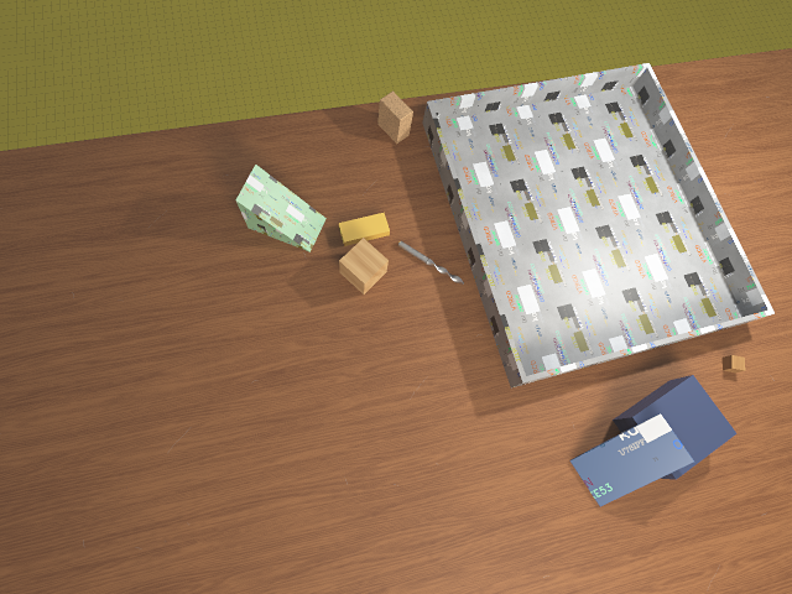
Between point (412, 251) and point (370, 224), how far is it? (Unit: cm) 6.8
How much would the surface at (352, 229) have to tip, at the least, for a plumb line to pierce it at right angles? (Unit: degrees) 0
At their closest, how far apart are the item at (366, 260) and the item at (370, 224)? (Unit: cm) 1.3
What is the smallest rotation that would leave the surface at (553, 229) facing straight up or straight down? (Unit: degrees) 0
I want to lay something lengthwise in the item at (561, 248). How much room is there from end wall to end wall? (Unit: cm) 39.4
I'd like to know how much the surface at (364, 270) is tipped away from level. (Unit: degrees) 1
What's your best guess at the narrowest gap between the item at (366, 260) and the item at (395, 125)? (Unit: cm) 17.7
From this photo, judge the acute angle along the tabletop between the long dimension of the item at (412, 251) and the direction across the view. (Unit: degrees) 33
